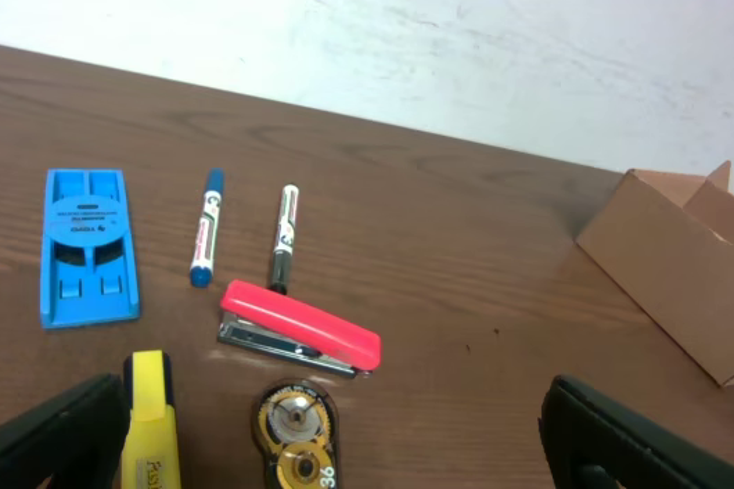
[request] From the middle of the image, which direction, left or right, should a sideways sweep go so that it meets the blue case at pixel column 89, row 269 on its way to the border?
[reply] left
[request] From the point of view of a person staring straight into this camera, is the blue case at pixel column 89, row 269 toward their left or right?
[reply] right
